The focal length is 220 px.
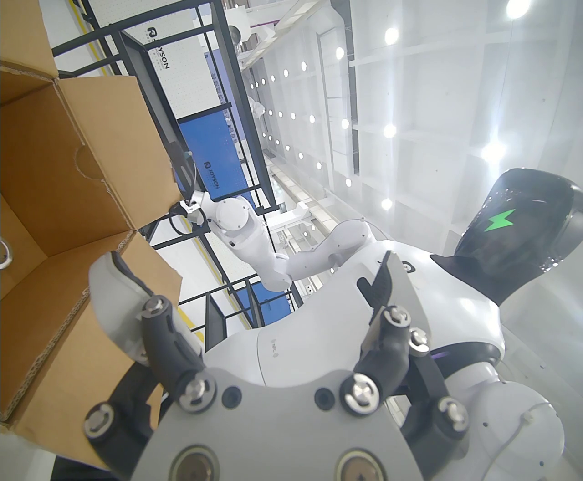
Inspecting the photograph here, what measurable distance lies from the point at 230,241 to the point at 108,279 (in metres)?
0.44

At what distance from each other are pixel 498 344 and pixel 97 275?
50.5 cm

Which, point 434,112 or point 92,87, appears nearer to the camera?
point 92,87

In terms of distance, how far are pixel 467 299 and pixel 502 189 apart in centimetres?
24.2

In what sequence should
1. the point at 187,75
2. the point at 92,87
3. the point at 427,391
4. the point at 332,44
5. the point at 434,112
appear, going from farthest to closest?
the point at 332,44
the point at 434,112
the point at 187,75
the point at 92,87
the point at 427,391

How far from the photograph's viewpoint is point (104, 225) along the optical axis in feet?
1.13

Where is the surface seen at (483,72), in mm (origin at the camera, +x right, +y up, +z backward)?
(2690, 2250, -2555)

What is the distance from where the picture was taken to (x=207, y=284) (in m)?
3.10

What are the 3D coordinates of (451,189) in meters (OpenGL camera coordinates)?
(3.017, 0.955, -3.676)

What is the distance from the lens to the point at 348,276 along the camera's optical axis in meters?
0.46

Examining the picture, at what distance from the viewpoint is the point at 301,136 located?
663.7 centimetres

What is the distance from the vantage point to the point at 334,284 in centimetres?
48.1

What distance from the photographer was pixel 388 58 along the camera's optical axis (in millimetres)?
3588

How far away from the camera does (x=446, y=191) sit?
376.4 cm

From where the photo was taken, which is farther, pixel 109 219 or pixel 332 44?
pixel 332 44

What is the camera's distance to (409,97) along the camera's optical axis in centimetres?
357.2

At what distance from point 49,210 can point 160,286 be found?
20.4 cm

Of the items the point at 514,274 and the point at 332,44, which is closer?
the point at 514,274

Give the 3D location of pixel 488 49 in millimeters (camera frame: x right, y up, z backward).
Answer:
(2637, 2450, -2389)

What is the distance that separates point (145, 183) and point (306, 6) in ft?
19.12

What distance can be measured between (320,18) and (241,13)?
1767mm

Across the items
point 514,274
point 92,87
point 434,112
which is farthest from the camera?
point 434,112

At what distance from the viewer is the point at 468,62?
2652 millimetres
